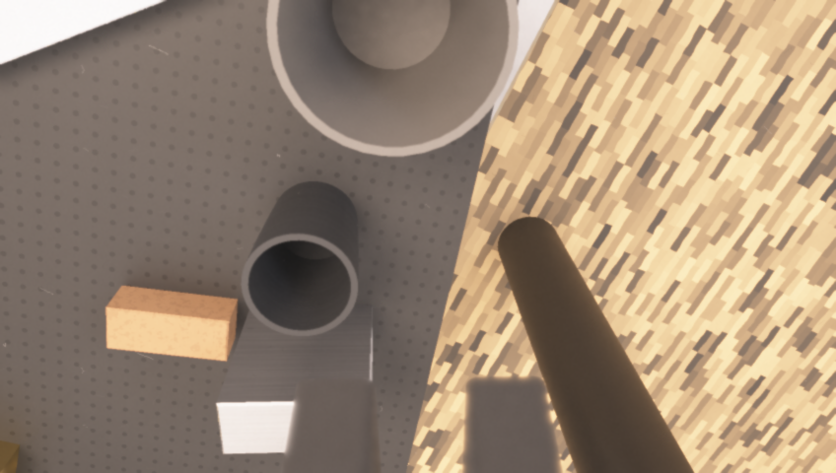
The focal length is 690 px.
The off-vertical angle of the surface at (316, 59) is 9°.
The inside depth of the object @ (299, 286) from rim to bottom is 0.059 metres.
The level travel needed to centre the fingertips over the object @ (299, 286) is 0.073 metres.
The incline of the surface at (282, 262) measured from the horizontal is 87°.
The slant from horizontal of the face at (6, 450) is 90°.
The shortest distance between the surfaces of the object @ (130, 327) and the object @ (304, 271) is 0.035 metres.
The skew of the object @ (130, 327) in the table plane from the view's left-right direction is 9°.
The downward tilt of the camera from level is 66°.
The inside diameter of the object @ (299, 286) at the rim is 0.039 metres.
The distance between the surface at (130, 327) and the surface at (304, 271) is 0.083 metres.
